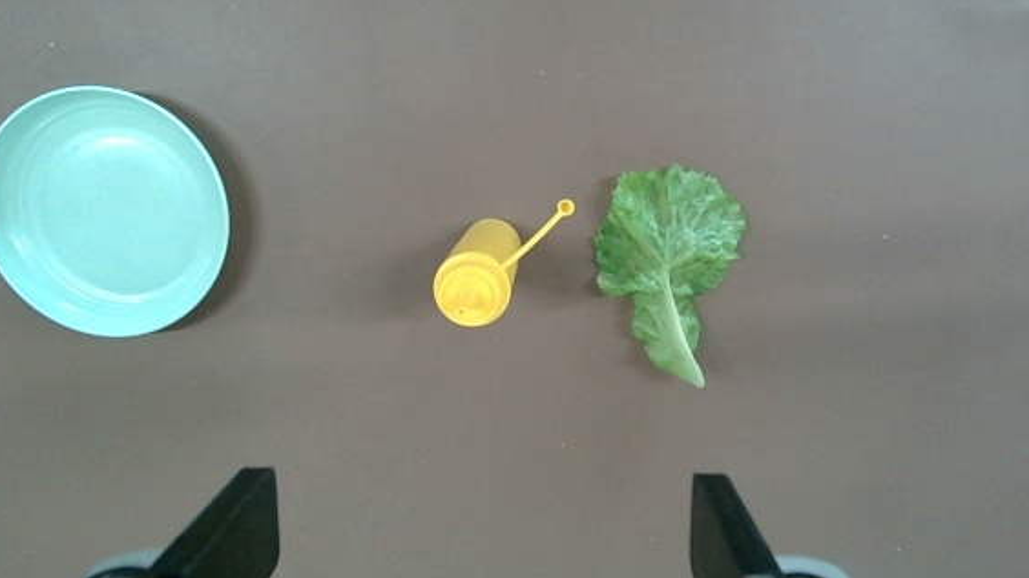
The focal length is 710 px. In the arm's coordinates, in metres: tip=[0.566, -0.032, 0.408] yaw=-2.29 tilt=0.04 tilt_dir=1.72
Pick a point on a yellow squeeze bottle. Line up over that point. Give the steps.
Yellow squeeze bottle: pixel (478, 274)
Going straight down, the gripper lands at: (533, 231)
Offset right in the picture: about -0.029 m
Offset up in the picture: about -0.004 m
Picture right, in the arm's axes = (cos(yaw), sin(yaw)) = (cos(-2.29), sin(-2.29)) = (-0.659, -0.752)
Picture up, in the arm's axes = (-sin(yaw), cos(yaw)) = (0.752, -0.659)
Move = offset right * picture right + offset up * picture up = -0.029 * (-0.659, -0.752) + (-0.004) * (0.752, -0.659) = (0.016, 0.024) m
Goal = tip + move = (0.566, -0.032) + (0.016, 0.024) = (0.582, -0.008) m
Distance to move = sqrt(0.016^2 + 0.024^2) = 0.029 m
Lined up to begin with (within 0.02 m)? 0.029 >= 0.02, so no
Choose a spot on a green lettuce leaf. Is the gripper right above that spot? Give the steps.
Green lettuce leaf: pixel (672, 228)
Going straight down, the gripper lands at: (533, 231)
Offset right in the picture: about 0.109 m
Offset up in the picture: about 0.003 m
Picture right, in the arm's axes = (cos(yaw), sin(yaw)) = (cos(-2.29), sin(-2.29)) = (-0.659, -0.752)
Picture up, in the arm's axes = (-sin(yaw), cos(yaw)) = (0.752, -0.659)
Move = offset right * picture right + offset up * picture up = 0.109 * (-0.659, -0.752) + 0.003 * (0.752, -0.659) = (-0.070, -0.084) m
Goal = tip + move = (0.566, -0.032) + (-0.070, -0.084) = (0.496, -0.116) m
Distance to move = sqrt((-0.070)^2 + (-0.084)^2) = 0.109 m
Lined up (within 0.02 m)? 0.109 >= 0.02, so no
